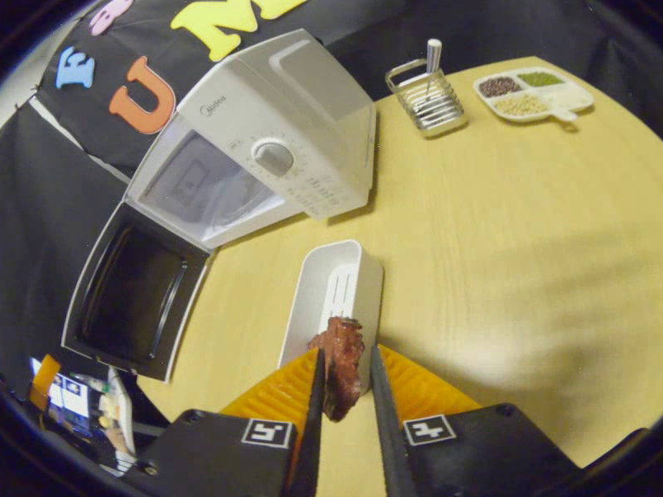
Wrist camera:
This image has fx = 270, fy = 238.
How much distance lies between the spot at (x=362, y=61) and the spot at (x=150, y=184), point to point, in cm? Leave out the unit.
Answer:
57.7
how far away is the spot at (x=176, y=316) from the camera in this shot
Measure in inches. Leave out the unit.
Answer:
17.3
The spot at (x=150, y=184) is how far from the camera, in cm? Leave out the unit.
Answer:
34.6
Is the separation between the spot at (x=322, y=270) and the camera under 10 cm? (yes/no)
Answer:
No.
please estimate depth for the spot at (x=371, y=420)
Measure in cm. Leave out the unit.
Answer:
17.3
